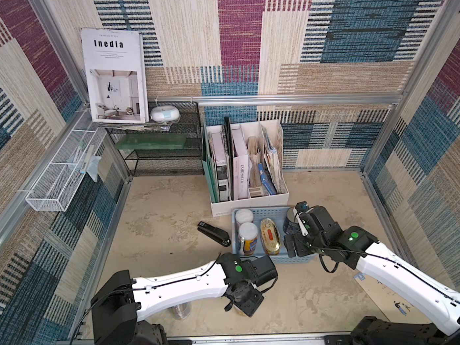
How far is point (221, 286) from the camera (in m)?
0.500
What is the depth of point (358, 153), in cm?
120.5
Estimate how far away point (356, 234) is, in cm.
54.2
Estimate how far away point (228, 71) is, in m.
0.889
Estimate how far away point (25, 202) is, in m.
0.634
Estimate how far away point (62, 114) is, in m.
0.826
